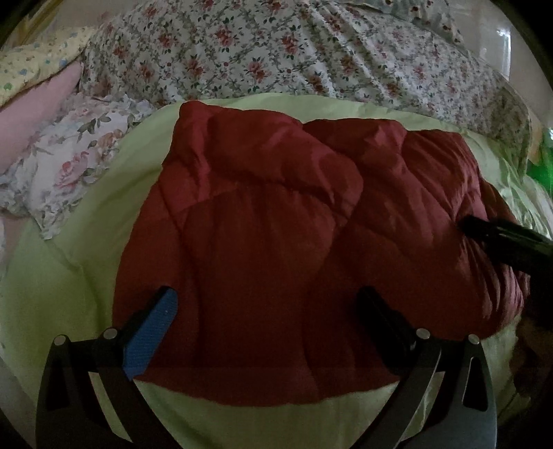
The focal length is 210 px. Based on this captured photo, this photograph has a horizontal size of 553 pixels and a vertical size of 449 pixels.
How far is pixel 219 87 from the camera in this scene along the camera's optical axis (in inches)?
16.95

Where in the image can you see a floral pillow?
(69,166)

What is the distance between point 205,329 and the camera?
109 mm

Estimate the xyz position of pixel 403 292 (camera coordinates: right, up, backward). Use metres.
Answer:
(0.084, -0.041, -0.108)

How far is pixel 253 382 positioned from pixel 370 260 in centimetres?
10.2

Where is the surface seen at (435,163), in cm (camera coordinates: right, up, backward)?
(19.0, 7.1, -17.8)

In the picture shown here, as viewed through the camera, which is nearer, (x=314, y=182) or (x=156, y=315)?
(x=156, y=315)

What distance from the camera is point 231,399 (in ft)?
0.310

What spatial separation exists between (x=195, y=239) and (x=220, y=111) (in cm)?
15.7

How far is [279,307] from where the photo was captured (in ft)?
0.371

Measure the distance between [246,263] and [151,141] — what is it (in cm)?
39.8

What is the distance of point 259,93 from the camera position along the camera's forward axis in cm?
44.8

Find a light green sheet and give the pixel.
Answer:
(69, 269)

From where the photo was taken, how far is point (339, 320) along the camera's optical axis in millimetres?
107

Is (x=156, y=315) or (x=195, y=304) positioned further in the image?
(x=195, y=304)

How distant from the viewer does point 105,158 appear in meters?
0.363

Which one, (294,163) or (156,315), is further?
(294,163)

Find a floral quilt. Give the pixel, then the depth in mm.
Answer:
[277,52], 364 mm

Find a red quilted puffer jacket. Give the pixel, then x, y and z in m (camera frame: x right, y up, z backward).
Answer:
(277, 225), at (0.007, 0.001, -0.142)

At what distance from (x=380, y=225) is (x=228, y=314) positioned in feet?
0.387

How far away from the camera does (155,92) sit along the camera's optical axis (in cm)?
42.0
